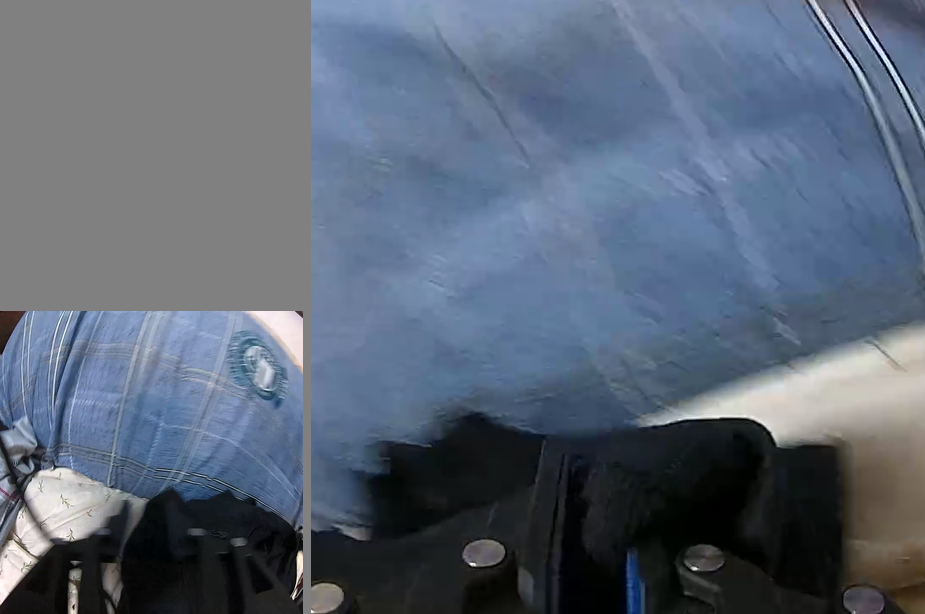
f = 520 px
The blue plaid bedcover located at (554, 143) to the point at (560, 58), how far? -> 4.0cm
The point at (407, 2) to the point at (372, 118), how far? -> 6.6cm
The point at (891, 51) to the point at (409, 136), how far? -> 23.2cm
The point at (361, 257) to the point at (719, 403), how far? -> 21.8cm
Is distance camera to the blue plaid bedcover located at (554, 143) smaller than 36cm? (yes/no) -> Yes
